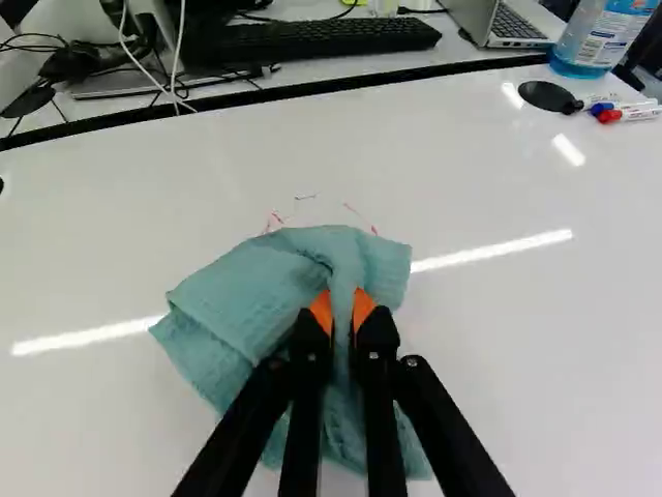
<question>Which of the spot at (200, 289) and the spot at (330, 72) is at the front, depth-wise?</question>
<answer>Going with the spot at (200, 289).</answer>
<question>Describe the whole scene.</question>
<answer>A gripper holds a crumpled teal cloth against a shiny white surface, with a few red marks just beyond the cloth. Markers and a round black object lie at the upper right. Behind them is a desk with a keyboard, part of a laptop, cables and a bottle of blue liquid.</answer>
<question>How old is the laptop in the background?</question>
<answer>Can't tell from the photo</answer>
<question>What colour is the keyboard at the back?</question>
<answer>Black</answer>
